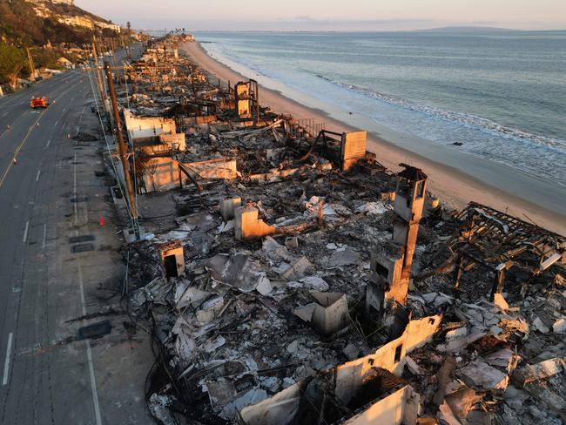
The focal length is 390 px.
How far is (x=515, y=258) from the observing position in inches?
632

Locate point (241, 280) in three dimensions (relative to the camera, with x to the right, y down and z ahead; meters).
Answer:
(-1.50, 2.48, 14.28)

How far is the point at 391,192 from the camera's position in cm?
2262

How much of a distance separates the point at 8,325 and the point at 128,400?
18.2 ft

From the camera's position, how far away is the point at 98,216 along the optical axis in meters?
20.2

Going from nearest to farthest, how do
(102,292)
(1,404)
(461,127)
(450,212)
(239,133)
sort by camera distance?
(1,404)
(102,292)
(450,212)
(239,133)
(461,127)

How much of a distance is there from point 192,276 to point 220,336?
121 inches

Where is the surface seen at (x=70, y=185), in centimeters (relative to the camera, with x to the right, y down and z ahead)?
(-1284, -161, 2384)

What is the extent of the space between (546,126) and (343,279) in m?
41.7

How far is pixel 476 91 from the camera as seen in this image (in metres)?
65.9

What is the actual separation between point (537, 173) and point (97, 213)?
1256 inches

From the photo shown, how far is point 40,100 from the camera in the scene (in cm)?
4522

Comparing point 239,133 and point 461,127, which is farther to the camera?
point 461,127

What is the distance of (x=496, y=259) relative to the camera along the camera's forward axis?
14.6 meters

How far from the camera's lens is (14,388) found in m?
10.4

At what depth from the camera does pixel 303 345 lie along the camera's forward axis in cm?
1190

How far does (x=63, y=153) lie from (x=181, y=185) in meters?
12.4

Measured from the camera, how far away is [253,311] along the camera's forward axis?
1328cm

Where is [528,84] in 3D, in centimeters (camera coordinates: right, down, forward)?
(4383, -2297, 7044)

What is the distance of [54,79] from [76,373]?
7583 cm

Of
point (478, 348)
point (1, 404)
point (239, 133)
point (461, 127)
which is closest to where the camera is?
point (1, 404)

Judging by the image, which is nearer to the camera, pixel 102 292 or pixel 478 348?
pixel 478 348

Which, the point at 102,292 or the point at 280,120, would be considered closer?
the point at 102,292
